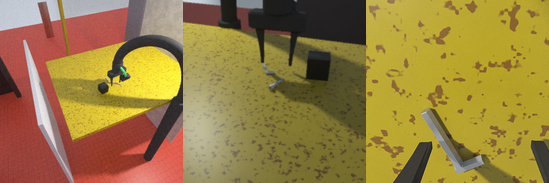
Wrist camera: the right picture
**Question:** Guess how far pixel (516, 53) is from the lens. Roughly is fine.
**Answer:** 0.13 m

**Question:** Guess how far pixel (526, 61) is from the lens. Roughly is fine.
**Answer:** 0.13 m

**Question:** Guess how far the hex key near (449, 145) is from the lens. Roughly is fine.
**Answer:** 0.16 m

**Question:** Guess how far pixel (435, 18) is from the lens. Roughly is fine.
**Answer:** 0.13 m

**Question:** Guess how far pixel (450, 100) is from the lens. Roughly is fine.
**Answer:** 0.15 m

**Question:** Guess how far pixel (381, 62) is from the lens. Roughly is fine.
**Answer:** 0.14 m

